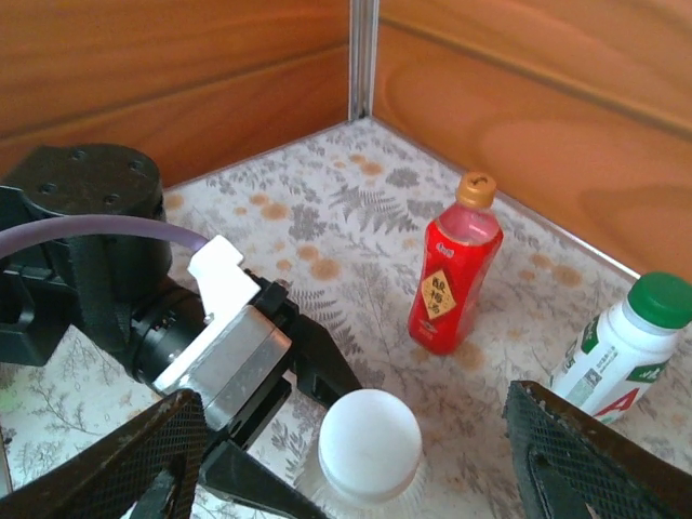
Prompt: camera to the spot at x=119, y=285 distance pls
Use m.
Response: I'd say 0.20 m.

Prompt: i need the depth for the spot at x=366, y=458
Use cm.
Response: About 15 cm from the camera.

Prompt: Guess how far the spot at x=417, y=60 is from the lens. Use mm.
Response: The depth is 757 mm.

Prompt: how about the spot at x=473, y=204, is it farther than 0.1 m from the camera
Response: Yes

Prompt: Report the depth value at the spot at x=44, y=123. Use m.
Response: About 0.58 m.

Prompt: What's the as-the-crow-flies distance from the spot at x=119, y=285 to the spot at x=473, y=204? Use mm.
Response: 264 mm or so.

